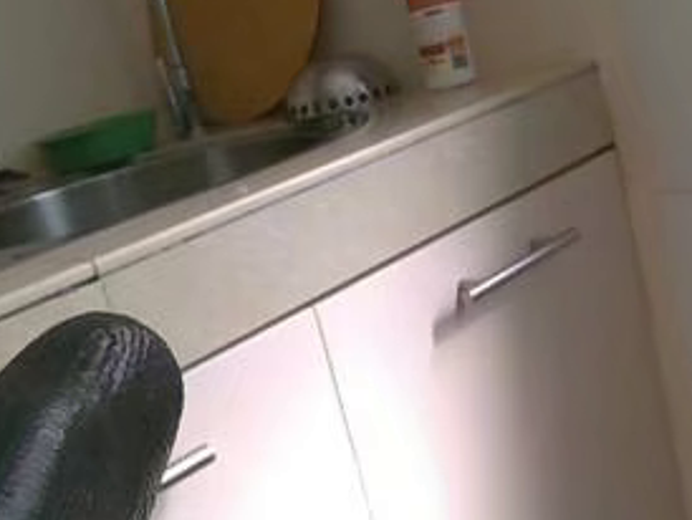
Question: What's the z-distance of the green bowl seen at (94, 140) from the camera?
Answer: 107.6 centimetres

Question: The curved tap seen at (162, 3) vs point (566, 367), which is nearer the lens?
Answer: point (566, 367)

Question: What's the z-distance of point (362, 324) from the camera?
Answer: 71.5 centimetres

